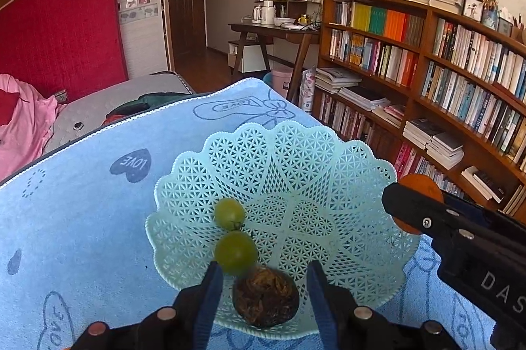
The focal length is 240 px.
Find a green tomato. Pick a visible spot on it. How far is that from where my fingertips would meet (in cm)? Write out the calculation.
Where the fingertips would meet: at (264, 268), depth ≈ 13.1 cm
Green tomato: at (228, 210), depth ≈ 21.4 cm
Forward = object depth - fingertip depth = 21.4 - 13.1 = 8.3 cm
Right of the fingertips ≈ -3.2 cm
Down from the fingertips ≈ -3.0 cm
Distance = sqrt(forward^2 + right^2 + down^2) = sqrt(8.3^2 + (-3.2)^2 + (-3.0)^2) = 9.4 cm
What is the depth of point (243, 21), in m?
2.266
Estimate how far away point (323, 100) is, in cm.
172.9
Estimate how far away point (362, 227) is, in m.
0.215
